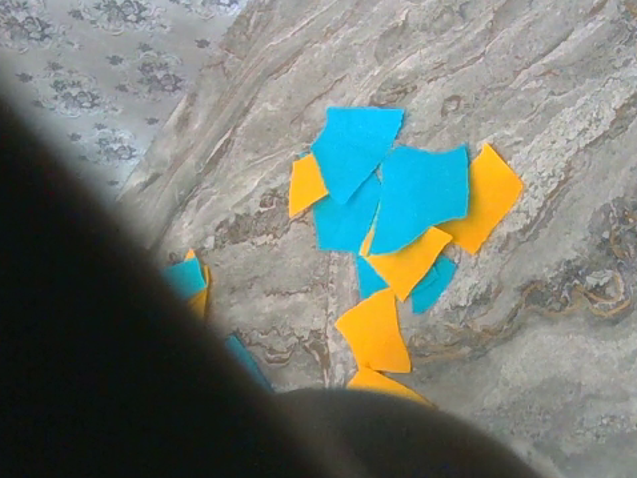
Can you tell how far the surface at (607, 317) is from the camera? approx. 21.9 centimetres
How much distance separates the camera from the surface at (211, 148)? approx. 51.5 centimetres
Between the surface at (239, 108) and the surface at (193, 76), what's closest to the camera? the surface at (239, 108)
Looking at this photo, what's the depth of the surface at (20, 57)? approx. 50.5 centimetres
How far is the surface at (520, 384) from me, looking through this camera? approx. 24.3 centimetres
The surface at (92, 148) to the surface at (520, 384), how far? approx. 54.4 centimetres
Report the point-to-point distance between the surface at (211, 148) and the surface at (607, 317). approx. 39.3 centimetres
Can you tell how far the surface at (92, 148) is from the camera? approx. 61.4 centimetres
